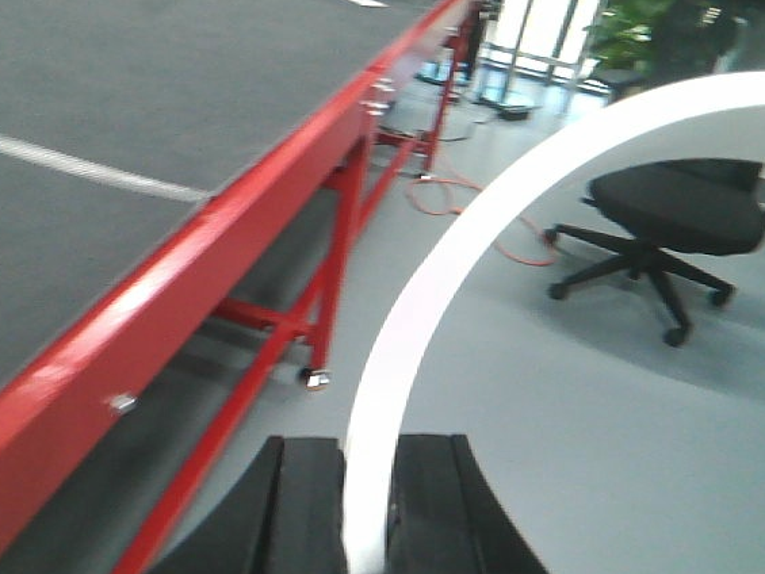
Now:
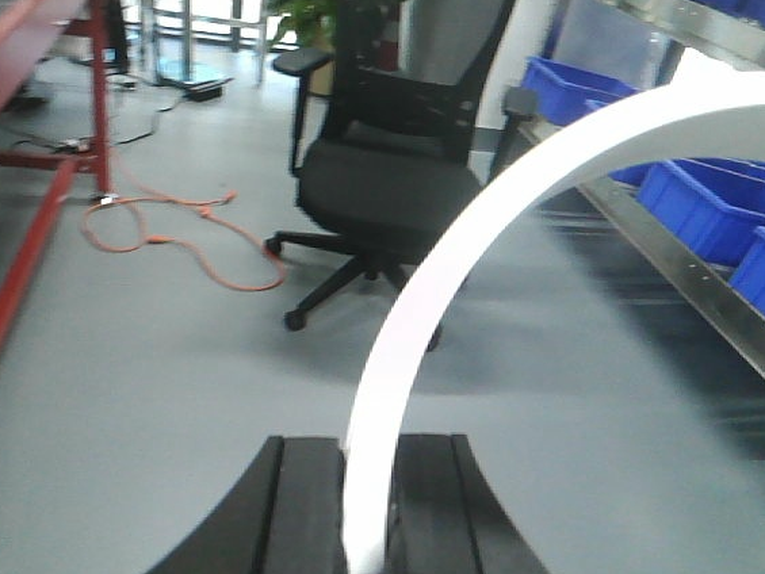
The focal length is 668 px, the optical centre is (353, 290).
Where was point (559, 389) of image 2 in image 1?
[655, 382]
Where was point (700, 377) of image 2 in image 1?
out of view
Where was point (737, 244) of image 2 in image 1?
out of view
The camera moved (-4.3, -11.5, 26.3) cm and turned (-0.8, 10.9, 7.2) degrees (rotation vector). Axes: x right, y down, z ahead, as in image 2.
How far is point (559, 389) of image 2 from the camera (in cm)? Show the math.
In image 1: (655, 382)
Lens distortion: small
Corrected for the turn = (655, 382) rotated by (0.8, -10.9, -7.2) degrees = (520, 339)
Shift in y = 339 - 389 = -50 px
Pixels from centre = 339 - 290 = 49 px
Depth = (focal length * move down - pixels from centre * move ahead) / shift = (668 * (-11.5) - 49 * 26.3) / (-50) = (-7682 - 1288.7) / (-50) = -8970.7 / (-50) = 179.4 cm
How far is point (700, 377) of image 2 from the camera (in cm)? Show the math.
In image 1: out of view, so can't triangulate
Estimated depth: about 193.7 cm
